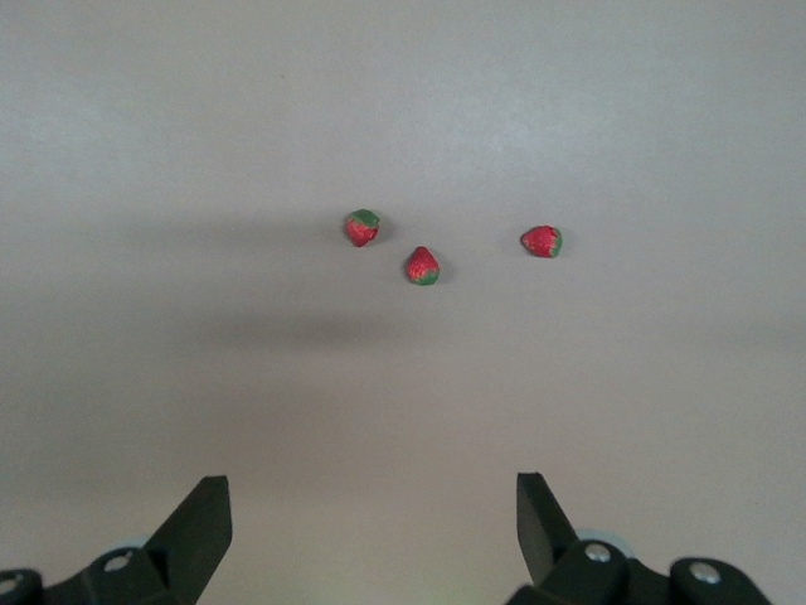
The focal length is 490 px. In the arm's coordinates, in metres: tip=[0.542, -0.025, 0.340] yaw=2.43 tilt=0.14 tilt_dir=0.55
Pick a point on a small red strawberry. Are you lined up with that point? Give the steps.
Small red strawberry: pixel (362, 223)
Where the gripper would land: (406, 278)
Offset right in the picture ≈ -0.041 m
Offset up in the picture ≈ 0.058 m
Picture right, in the arm's axes = (cos(yaw), sin(yaw)) = (cos(2.43), sin(2.43)) = (-0.757, 0.653)
Picture up, in the arm's axes = (-sin(yaw), cos(yaw)) = (-0.653, -0.757)
Move = offset right × picture right + offset up × picture up = -0.041 × (-0.757, 0.653) + 0.058 × (-0.653, -0.757) = (-0.007, -0.071) m
Goal = tip + move = (0.542, -0.025) + (-0.007, -0.071) = (0.535, -0.096) m
Length of the move = √((-0.007)² + (-0.071)²) = 0.071 m
Lined up (within 0.02 m)? 0.071 ≥ 0.02, so no
